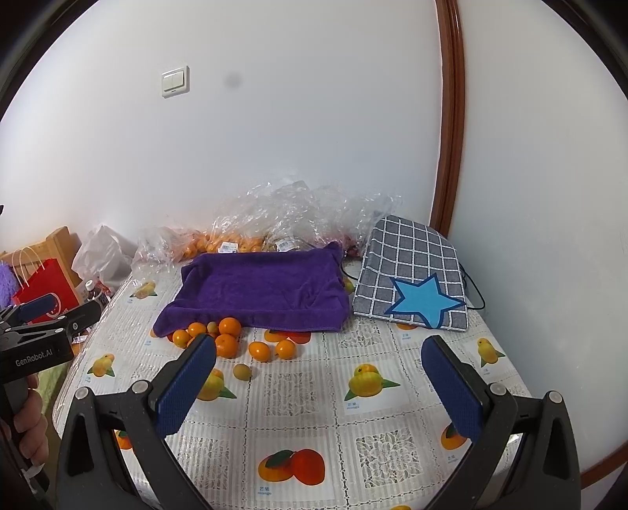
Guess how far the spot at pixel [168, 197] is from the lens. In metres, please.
About 0.639 metres.
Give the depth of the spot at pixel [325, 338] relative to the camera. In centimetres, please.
Around 40.9 centimetres.
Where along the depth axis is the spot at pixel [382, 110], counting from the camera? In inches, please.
The camera is 22.1 inches from the spot at pixel [382, 110].
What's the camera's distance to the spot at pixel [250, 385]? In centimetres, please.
Roughly 32.6 centimetres.
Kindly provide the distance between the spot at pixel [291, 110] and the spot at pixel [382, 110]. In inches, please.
My estimate is 10.1 inches.
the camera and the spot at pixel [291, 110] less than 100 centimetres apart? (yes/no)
yes
